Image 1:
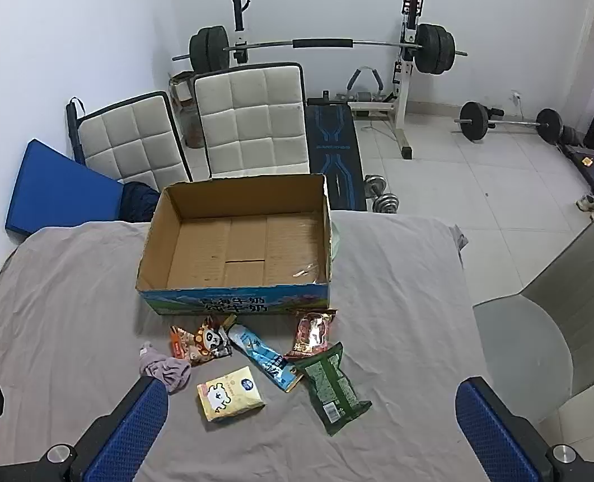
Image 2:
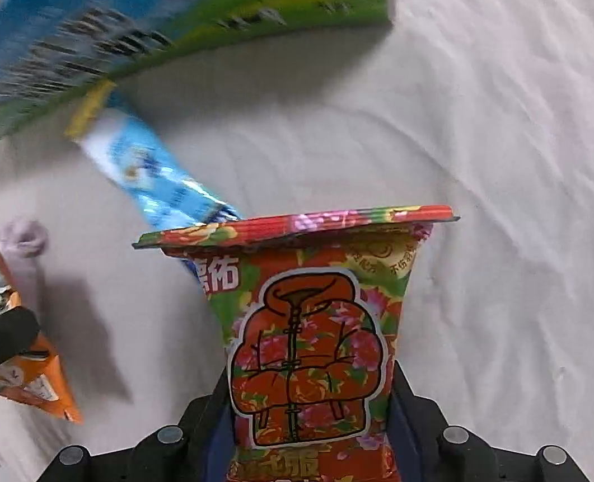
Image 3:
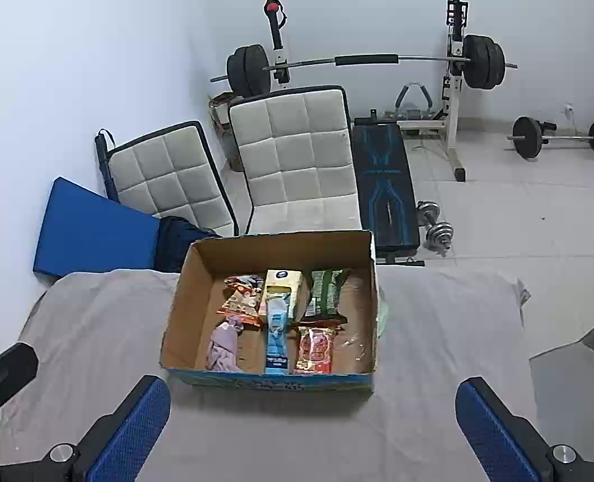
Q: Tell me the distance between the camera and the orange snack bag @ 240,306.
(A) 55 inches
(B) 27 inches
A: (B) 27 inches
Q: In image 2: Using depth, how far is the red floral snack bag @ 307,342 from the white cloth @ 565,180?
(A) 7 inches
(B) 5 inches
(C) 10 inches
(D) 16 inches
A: (B) 5 inches
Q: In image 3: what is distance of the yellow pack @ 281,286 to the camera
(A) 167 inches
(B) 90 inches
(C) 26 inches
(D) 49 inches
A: (C) 26 inches
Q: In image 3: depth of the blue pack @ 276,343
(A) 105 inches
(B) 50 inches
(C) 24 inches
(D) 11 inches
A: (C) 24 inches
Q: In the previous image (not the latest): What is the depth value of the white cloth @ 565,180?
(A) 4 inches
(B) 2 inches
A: (A) 4 inches
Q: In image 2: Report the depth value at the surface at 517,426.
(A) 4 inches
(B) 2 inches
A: (A) 4 inches
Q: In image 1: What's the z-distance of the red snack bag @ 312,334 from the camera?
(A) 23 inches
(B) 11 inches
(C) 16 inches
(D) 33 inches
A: (A) 23 inches
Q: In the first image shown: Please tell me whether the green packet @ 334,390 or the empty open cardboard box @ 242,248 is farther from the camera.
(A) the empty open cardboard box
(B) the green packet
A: (A) the empty open cardboard box
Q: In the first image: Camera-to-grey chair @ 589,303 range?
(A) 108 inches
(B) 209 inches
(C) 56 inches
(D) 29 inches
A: (D) 29 inches
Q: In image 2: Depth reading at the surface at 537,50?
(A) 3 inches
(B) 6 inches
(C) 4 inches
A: (C) 4 inches
